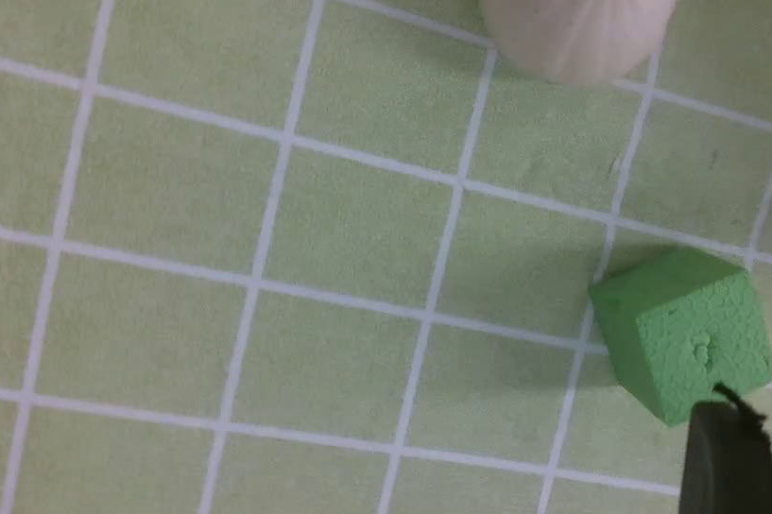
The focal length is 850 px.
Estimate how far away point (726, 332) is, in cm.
22.7
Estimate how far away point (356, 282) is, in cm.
23.3
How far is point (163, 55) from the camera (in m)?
0.214
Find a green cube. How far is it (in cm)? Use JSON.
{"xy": [678, 306], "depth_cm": 22.2}
